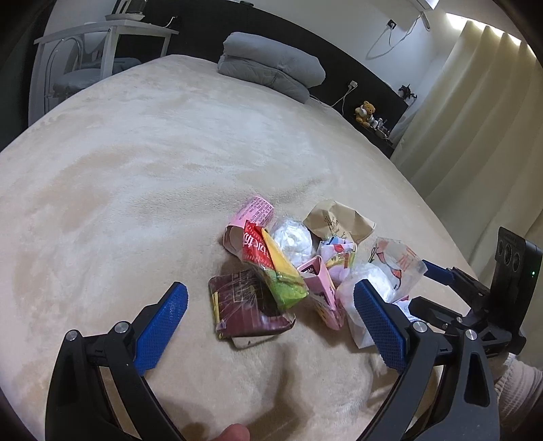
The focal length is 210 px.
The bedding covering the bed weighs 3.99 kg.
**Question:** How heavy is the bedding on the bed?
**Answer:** 3.99 kg

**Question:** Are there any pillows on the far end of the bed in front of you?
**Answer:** Yes, grey ones.

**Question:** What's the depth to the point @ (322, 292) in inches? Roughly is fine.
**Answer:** 6

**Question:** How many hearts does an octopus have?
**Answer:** An octopus has three hearts.

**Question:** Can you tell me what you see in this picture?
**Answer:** A pile of crumpled wrappers and packaging lies on a cream-covered bed in front of your black and blue gripper, with grey pillows and a curtain in the background.

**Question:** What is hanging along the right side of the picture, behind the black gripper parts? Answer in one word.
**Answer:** Curtain

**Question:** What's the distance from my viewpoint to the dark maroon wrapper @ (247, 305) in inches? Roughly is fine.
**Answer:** 6

